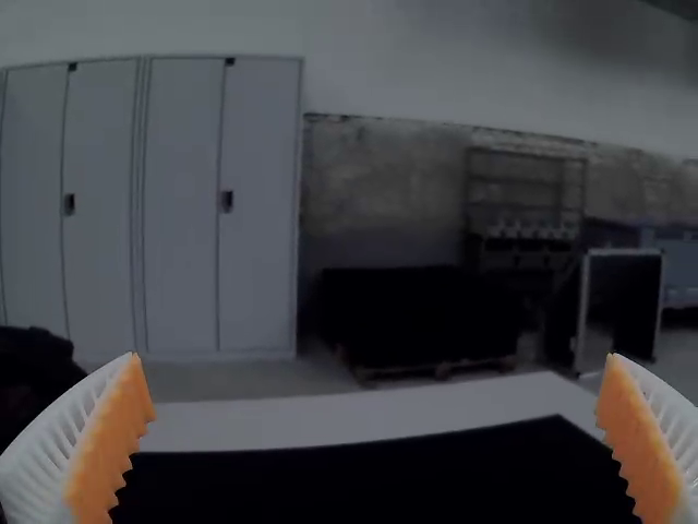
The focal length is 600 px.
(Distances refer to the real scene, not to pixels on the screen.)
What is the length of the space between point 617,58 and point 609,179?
105.3 cm

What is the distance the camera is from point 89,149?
120.14 inches

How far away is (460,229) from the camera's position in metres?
4.311

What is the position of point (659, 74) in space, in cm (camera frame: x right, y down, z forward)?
(248.1, -176.2, 453.7)

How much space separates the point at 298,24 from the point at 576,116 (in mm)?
2312

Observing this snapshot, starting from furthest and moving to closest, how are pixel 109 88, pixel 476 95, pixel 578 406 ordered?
pixel 476 95 > pixel 109 88 > pixel 578 406

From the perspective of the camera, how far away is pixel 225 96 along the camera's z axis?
325.0cm

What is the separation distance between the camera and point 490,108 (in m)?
4.148

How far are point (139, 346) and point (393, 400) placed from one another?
2662mm

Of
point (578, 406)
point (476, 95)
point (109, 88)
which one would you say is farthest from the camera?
point (476, 95)

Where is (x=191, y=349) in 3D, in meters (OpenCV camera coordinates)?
(-1.166, 0.474, 3.526)

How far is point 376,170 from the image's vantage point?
4020 millimetres

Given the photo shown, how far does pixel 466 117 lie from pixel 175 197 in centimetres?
208.2

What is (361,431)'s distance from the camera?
1066 mm

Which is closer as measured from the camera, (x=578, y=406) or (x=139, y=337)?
(x=578, y=406)

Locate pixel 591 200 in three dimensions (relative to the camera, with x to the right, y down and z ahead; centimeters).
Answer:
(171.7, -59.0, 460.5)

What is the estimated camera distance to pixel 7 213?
116.22 inches

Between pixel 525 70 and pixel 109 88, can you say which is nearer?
pixel 109 88

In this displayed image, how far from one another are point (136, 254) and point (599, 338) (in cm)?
294.5

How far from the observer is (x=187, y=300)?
345.7 centimetres

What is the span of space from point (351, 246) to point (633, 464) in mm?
4010

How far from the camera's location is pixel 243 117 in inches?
130.47
